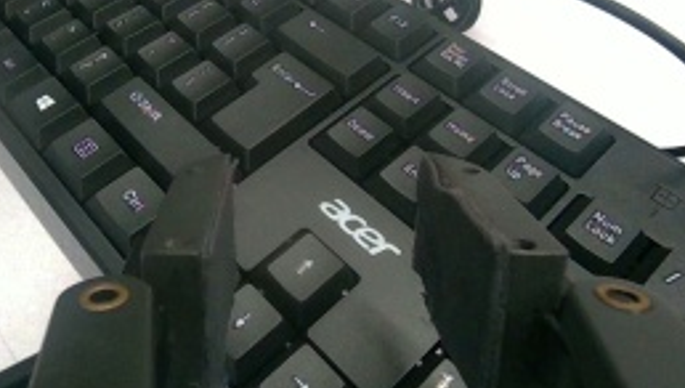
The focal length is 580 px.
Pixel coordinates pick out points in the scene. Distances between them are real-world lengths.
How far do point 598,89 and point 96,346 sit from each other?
0.187m

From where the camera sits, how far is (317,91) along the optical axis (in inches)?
6.43

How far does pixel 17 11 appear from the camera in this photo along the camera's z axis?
0.184m

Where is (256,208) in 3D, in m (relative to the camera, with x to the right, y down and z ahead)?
(-0.022, 0.004, 0.146)

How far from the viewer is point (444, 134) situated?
156mm

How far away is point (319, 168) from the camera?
0.154 m

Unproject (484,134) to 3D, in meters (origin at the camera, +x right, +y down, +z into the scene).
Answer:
(0.037, -0.016, 0.156)

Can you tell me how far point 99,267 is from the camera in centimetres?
13.8

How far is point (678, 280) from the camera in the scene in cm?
13.5

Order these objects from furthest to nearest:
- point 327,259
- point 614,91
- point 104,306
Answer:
point 614,91, point 327,259, point 104,306

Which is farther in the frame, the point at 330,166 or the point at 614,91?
the point at 614,91

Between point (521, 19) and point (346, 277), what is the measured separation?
137 millimetres

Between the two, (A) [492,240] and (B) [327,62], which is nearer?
(A) [492,240]

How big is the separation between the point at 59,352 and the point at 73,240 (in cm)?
9.9

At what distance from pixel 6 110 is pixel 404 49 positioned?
0.121 meters

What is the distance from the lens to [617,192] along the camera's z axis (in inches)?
5.99

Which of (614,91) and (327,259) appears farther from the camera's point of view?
(614,91)

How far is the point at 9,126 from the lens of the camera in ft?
0.524

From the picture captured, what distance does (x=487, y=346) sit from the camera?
78 millimetres

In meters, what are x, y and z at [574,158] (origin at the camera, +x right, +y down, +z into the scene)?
(0.059, -0.009, 0.154)

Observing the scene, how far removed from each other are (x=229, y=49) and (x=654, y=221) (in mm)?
122

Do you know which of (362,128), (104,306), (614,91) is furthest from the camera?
(614,91)

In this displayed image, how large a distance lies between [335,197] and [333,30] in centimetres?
6.0
